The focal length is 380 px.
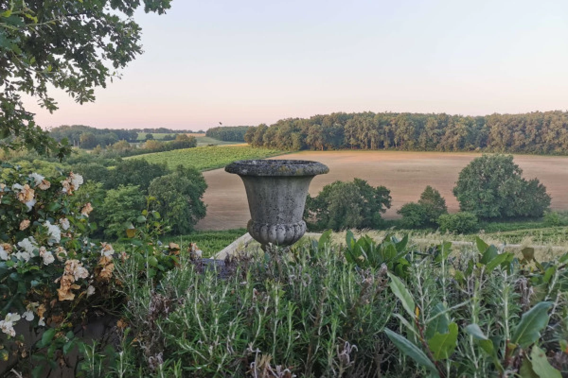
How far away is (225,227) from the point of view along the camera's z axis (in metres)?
15.3

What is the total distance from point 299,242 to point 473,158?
62.9ft

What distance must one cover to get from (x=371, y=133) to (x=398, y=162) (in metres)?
2.18

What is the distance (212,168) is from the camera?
731 inches

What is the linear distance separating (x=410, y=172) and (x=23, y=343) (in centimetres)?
1978

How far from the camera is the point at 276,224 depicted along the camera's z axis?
3.96 metres

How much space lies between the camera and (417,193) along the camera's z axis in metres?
17.7

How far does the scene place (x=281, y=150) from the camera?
61.3 ft

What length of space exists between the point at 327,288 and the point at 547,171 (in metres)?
22.2

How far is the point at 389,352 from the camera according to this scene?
1.11 m

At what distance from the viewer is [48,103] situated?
4.95m

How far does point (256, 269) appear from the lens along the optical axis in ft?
5.57

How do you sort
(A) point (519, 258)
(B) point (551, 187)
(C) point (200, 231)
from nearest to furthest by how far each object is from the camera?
(A) point (519, 258), (C) point (200, 231), (B) point (551, 187)

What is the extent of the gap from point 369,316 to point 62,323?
1.42 meters

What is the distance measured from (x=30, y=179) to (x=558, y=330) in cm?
257

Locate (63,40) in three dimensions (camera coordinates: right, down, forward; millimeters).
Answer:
(-3341, -2245, 5742)

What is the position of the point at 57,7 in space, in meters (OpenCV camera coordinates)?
(-2.87, -2.30, 4.82)

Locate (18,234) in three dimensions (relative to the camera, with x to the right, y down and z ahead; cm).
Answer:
(-151, 26, 216)

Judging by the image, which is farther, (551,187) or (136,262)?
(551,187)

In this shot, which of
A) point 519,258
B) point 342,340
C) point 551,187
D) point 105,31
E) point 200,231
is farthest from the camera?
point 551,187

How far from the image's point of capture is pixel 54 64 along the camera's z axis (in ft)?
15.5

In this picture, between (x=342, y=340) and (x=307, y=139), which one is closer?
(x=342, y=340)

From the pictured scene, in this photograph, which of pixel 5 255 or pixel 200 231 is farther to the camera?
pixel 200 231
